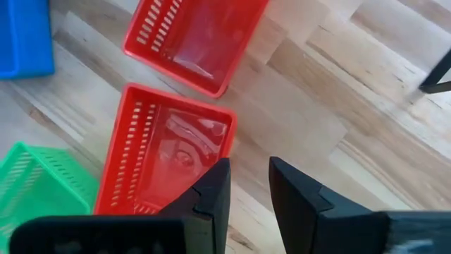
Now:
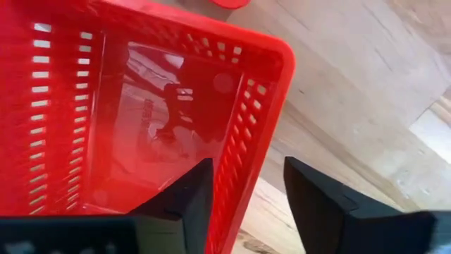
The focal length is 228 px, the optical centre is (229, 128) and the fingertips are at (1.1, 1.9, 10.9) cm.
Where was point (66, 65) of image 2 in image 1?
[143, 119]
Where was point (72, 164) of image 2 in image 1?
[134, 171]
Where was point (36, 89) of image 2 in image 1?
[130, 129]
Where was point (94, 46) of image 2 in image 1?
[155, 111]
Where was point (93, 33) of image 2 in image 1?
[155, 105]
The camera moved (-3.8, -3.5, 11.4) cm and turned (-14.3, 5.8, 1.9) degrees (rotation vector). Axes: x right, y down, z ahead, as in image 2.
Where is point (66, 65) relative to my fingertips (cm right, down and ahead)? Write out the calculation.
In image 1: (143, 119)
Lens distortion: small
With the camera's turn undone = (143, 119) rotated by (14.3, -5.8, -1.9) degrees = (110, 62)
Disparity in x = 110 - 66 = 44 px
Pixels from centre = 110 - 229 = -119 px
Depth = (focal length * move right - pixels from centre * move ahead) / disparity = (228 * (-3.8) - (-119) * 11.4) / 44 = (-866.4 - (-1356.6)) / 44 = 490.2 / 44 = 11.1 cm
Right of the camera = (x - centre x) * depth / focal length = (66 - 229) * 11.1 / 228 = -7.9 cm
Down from the camera = (y - centre y) * depth / focal length = (65 - 128) * 11.1 / 228 = -3.1 cm
From the fingertips = (right, down, depth) - fingertips = (-7.9, -3.1, 11.1) - (1.1, 1.9, 10.9) = (-9.0, -5.0, 0.2) cm
Between the fingers? no
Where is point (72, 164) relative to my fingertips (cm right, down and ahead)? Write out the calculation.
In image 1: (134, 171)
Lens distortion: small
With the camera's turn undone = (134, 171) rotated by (14.3, -5.8, -1.9) degrees = (108, 118)
Disparity in y = 118 - 164 = -46 px
Pixels from centre = 118 - 128 = -10 px
Depth = (focal length * move down - pixels from centre * move ahead) / disparity = (228 * (-3.5) - (-10) * 11.4) / (-46) = (-798 - (-114)) / (-46) = -684 / (-46) = 14.9 cm
Right of the camera = (x - centre x) * depth / focal length = (72 - 229) * 14.9 / 228 = -10.3 cm
Down from the camera = (y - centre y) * depth / focal length = (164 - 128) * 14.9 / 228 = 2.4 cm
From the fingertips = (right, down, depth) - fingertips = (-10.3, 2.4, 14.9) - (1.1, 1.9, 10.9) = (-11.4, 0.5, 4.0) cm
Between the fingers? no
